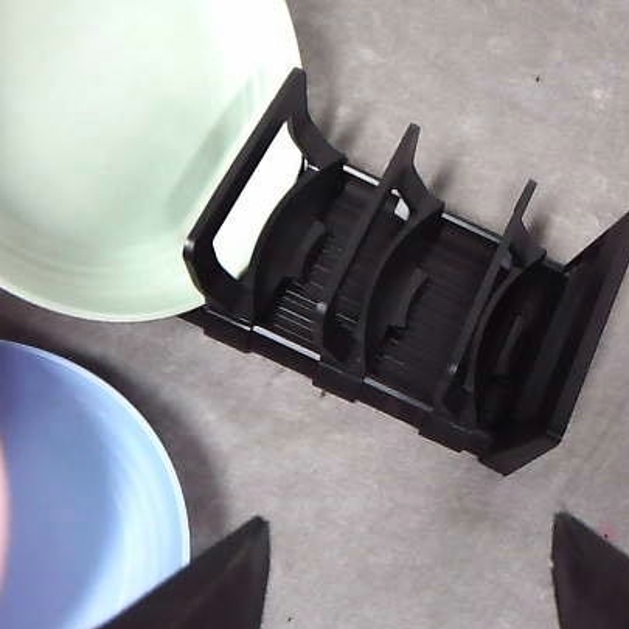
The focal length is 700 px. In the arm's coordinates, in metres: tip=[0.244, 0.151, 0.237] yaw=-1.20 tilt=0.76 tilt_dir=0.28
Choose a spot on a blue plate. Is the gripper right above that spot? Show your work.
Blue plate: pixel (73, 497)
Where the gripper would land: (365, 611)
Gap right in the picture ≈ -0.131 m
Gap up in the picture ≈ 0.044 m
Picture right, in the arm's axes = (cos(yaw), sin(yaw)) = (cos(-1.20), sin(-1.20)) = (0.362, -0.932)
Picture up, in the arm's axes = (-sin(yaw), cos(yaw)) = (0.932, 0.362)
Move = gap right * picture right + gap up * picture up = -0.131 * (0.362, -0.932) + 0.044 * (0.932, 0.362) = (-0.006, 0.138) m
Target = tip + move = (0.244, 0.151) + (-0.006, 0.138) = (0.238, 0.289) m
Length of the move = sqrt((-0.006)^2 + 0.138^2) = 0.138 m
Lined up (within 0.02 m)? 0.138 >= 0.02, so no
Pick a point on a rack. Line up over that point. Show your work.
Rack: pixel (413, 297)
Where the gripper would land: (365, 611)
Gap right in the picture ≈ 0.019 m
Gap up in the picture ≈ 0.154 m
Picture right, in the arm's axes = (cos(yaw), sin(yaw)) = (cos(-1.20), sin(-1.20)) = (0.362, -0.932)
Picture up, in the arm's axes = (-sin(yaw), cos(yaw)) = (0.932, 0.362)
Move = gap right * picture right + gap up * picture up = 0.019 * (0.362, -0.932) + 0.154 * (0.932, 0.362) = (0.150, 0.038) m
Target = tip + move = (0.244, 0.151) + (0.150, 0.038) = (0.394, 0.189) m
Length of the move = sqrt(0.150^2 + 0.038^2) = 0.155 m
Lined up already (within 0.02 m)? 0.155 >= 0.02, so no
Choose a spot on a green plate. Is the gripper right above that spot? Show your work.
Green plate: pixel (89, 140)
Where the gripper would land: (365, 611)
Gap right in the picture ≈ -0.128 m
Gap up in the picture ≈ 0.186 m
Picture right, in the arm's axes = (cos(yaw), sin(yaw)) = (cos(-1.20), sin(-1.20)) = (0.362, -0.932)
Picture up, in the arm's axes = (-sin(yaw), cos(yaw)) = (0.932, 0.362)
Move = gap right * picture right + gap up * picture up = -0.128 * (0.362, -0.932) + 0.186 * (0.932, 0.362) = (0.127, 0.187) m
Target = tip + move = (0.244, 0.151) + (0.127, 0.187) = (0.371, 0.338) m
Length of the move = sqrt(0.127^2 + 0.187^2) = 0.226 m
Lined up (within 0.02 m)? 0.226 >= 0.02, so no
